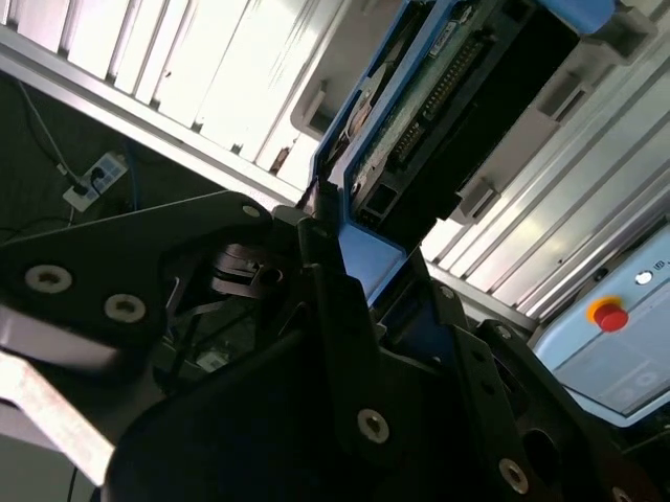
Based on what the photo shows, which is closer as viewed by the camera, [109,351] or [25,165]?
[109,351]

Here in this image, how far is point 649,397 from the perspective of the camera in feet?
1.715

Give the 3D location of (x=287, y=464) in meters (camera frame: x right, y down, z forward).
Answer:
(-0.007, 0.033, 0.062)

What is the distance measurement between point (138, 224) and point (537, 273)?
464 mm

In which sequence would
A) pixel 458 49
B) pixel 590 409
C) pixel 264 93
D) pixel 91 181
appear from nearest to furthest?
1. pixel 458 49
2. pixel 264 93
3. pixel 590 409
4. pixel 91 181

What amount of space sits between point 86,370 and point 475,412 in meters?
0.070

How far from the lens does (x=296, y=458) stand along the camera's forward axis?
0.063 meters

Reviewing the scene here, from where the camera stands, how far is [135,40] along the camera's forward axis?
34.1 cm

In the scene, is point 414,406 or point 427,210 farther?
point 427,210

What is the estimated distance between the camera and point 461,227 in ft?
1.421

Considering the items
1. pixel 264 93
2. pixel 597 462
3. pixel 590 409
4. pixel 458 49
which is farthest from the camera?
pixel 590 409

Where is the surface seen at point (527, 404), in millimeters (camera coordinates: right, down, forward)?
(49, 40, 104)

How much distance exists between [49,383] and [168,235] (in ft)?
0.118

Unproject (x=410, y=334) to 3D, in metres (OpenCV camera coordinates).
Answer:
(0.023, 0.026, 0.123)

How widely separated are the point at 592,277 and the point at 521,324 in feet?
0.316

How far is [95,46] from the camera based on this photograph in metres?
0.343

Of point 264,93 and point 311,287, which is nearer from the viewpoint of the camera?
point 311,287

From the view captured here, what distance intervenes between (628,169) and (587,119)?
7.5cm

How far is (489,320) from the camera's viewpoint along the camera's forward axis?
12.7cm

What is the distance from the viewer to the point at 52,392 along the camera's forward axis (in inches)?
2.47

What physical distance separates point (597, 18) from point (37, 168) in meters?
1.531

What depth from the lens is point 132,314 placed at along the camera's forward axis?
2.71 inches

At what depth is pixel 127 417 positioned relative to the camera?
6.4 centimetres
